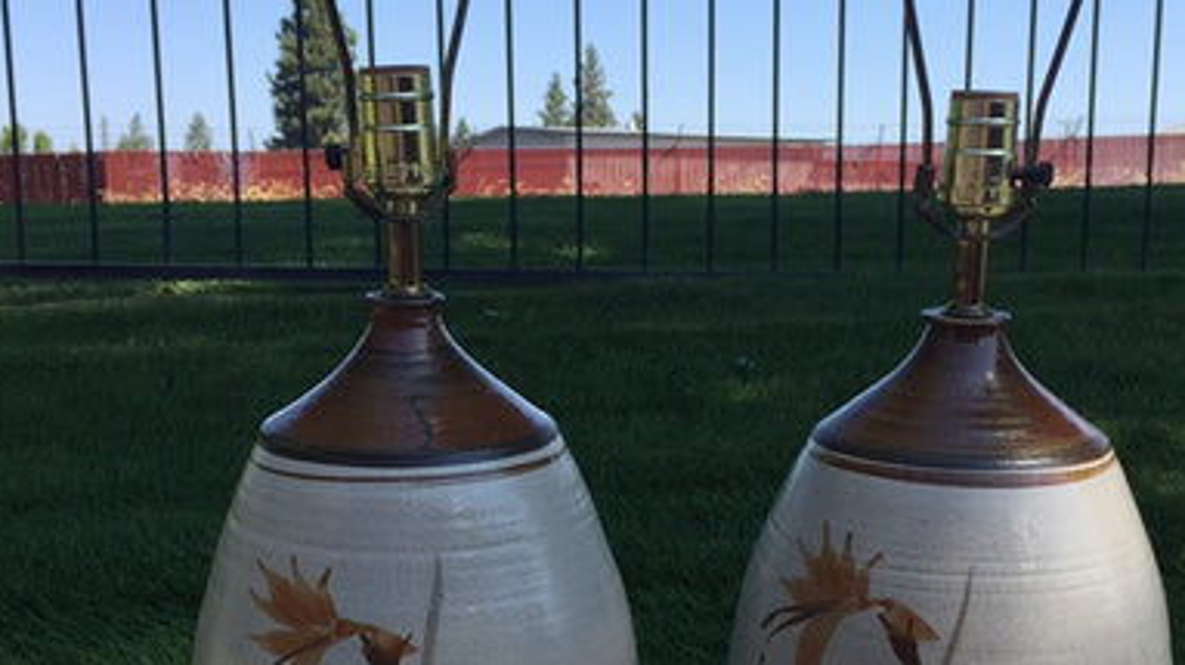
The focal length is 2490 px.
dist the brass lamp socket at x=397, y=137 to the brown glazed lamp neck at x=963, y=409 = 10.9 inches
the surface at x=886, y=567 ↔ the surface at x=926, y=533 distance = 0.9 inches
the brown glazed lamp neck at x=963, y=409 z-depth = 43.1 inches
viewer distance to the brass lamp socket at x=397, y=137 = 42.9 inches
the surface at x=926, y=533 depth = 42.4 inches
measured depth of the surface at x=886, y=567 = 42.5 inches
